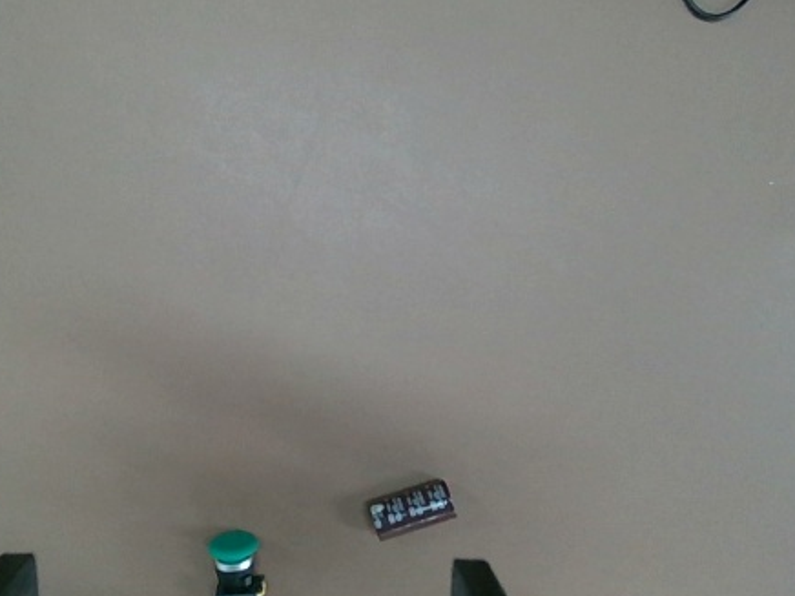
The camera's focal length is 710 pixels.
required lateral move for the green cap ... left
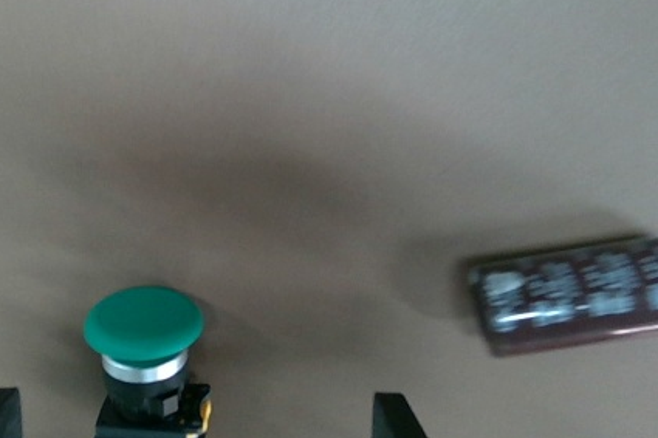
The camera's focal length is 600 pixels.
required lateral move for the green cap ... left
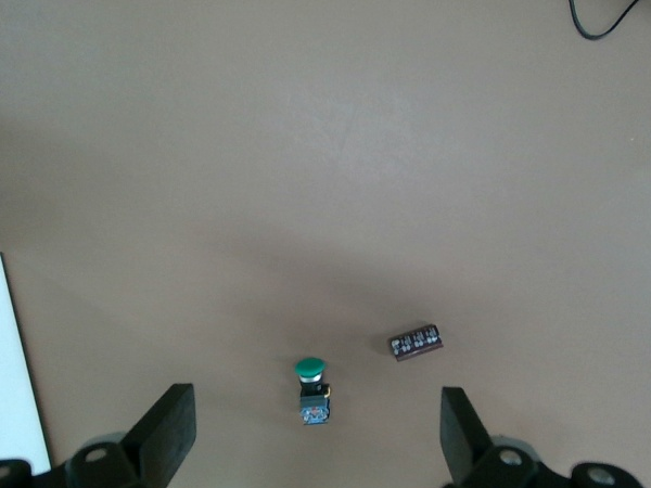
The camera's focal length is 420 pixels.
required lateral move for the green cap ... left
